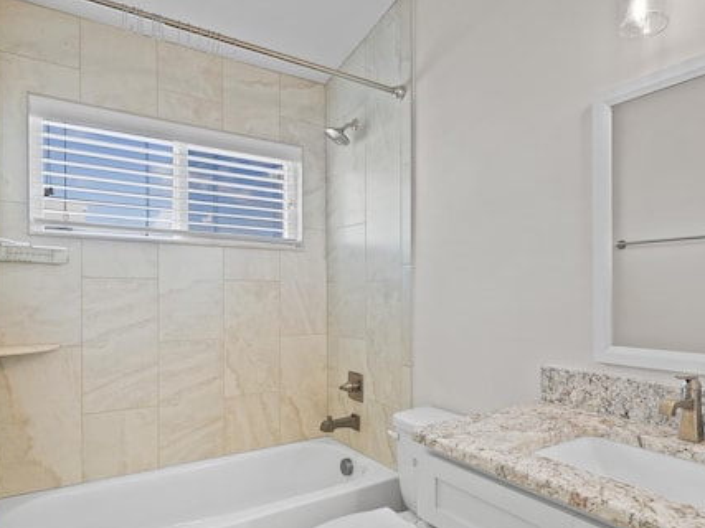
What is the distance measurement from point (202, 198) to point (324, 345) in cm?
108

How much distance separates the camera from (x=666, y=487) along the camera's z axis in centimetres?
96

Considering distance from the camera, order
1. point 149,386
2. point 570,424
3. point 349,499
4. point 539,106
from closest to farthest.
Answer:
point 570,424, point 539,106, point 349,499, point 149,386

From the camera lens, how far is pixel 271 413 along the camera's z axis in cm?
276

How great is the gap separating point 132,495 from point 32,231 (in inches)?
50.9

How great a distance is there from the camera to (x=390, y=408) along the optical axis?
229 centimetres

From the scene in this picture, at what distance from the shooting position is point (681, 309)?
1.15m

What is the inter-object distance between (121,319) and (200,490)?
944 millimetres

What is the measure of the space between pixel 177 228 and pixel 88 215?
388 millimetres

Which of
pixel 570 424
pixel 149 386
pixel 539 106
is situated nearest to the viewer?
pixel 570 424

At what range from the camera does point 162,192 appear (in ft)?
8.65

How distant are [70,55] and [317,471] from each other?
7.83 feet

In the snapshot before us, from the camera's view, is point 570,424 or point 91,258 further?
point 91,258

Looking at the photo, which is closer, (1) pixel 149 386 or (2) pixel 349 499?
(2) pixel 349 499

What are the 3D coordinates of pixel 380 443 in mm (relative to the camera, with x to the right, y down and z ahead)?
(146, 901, 2360)

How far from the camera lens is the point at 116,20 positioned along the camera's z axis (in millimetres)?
2480

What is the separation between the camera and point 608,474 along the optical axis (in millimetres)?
1056

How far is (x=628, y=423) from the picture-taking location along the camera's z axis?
1168 millimetres

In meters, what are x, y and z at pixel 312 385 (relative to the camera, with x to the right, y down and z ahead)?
(-0.23, 0.73, 2.89)

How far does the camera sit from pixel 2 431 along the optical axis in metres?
2.20

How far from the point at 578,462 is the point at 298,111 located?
2.47 metres

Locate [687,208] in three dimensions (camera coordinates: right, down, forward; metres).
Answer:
(0.85, -0.14, 1.15)

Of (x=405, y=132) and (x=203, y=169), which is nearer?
(x=405, y=132)
